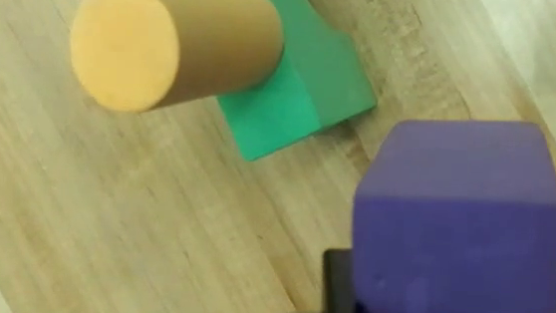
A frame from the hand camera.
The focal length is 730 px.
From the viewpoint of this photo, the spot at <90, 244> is 0.438 metres away.
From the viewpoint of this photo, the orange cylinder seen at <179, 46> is 0.212 metres away.
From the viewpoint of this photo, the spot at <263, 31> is 0.265 metres away.
